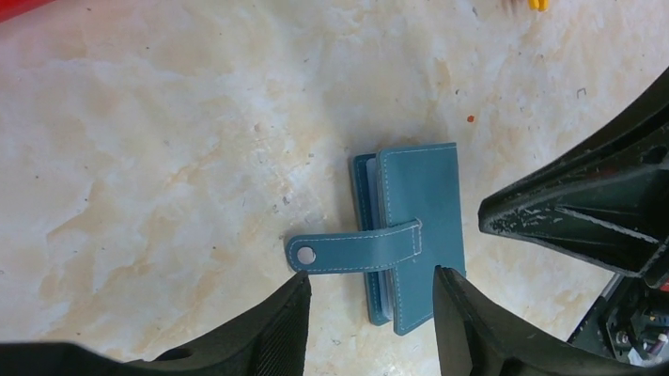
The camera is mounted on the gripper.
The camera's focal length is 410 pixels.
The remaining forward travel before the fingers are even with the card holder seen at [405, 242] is 5.5 cm.
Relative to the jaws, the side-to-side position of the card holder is 1.5 cm to the right.
